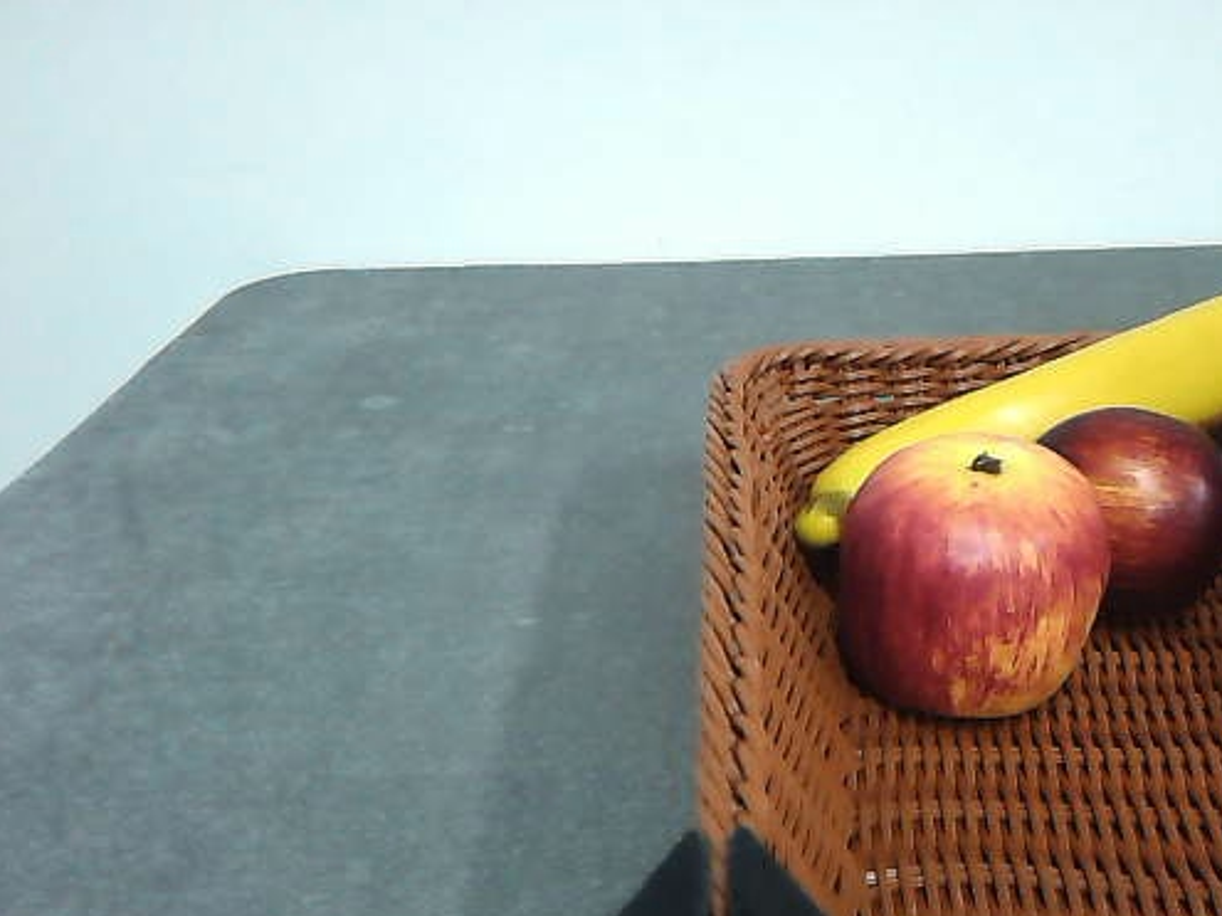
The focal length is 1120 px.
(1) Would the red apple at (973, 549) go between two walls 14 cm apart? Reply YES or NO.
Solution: YES
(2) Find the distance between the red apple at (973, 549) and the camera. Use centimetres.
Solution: roughly 27.1 cm
